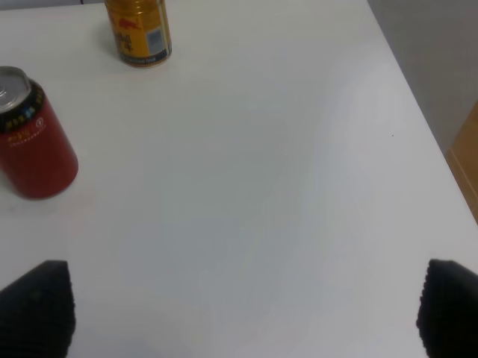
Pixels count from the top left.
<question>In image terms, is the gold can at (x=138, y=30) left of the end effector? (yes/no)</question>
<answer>yes</answer>
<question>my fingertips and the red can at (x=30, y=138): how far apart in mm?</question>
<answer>312</answer>
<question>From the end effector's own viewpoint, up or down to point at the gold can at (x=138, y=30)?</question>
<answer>up</answer>
